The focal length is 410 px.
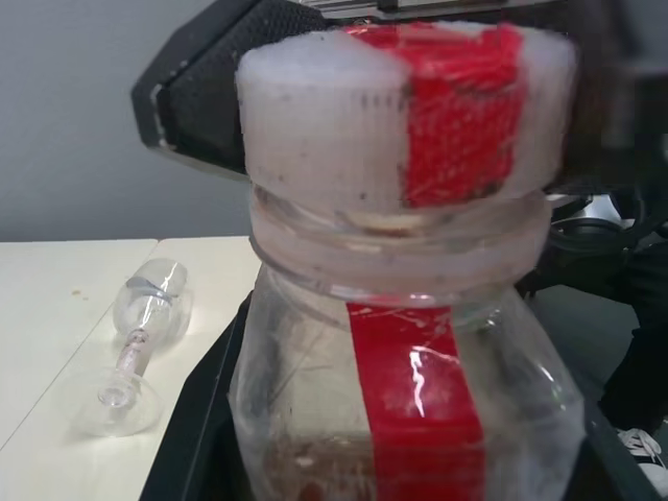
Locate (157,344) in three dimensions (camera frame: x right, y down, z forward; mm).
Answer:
(-171, 89, 390)

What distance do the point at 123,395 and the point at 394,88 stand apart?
1.190 ft

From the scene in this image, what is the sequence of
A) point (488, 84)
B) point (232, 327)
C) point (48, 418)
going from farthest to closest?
point (48, 418)
point (232, 327)
point (488, 84)

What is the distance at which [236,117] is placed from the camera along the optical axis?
0.206 ft

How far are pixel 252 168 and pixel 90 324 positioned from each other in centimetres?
45.6

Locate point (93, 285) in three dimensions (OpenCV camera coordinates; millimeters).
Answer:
(-298, 41, 499)

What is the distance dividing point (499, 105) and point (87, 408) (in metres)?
0.390

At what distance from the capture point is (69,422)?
12.91 inches

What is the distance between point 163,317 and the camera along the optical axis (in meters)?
0.419

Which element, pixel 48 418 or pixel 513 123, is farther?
pixel 48 418

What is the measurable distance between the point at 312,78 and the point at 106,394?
1.211 feet

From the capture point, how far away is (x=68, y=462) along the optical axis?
0.982 ft

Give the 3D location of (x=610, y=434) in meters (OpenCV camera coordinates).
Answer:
(0.043, 0.029, 0.064)

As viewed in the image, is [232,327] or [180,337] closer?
[232,327]

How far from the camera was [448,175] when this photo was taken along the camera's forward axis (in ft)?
0.199

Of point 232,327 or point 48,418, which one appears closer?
point 232,327

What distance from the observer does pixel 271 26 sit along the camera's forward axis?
0.209ft

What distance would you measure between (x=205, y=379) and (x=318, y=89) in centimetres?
4.9

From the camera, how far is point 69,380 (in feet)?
1.195

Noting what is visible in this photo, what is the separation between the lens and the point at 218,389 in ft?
0.214

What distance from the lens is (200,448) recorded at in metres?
0.058

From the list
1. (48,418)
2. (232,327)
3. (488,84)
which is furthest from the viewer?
(48,418)
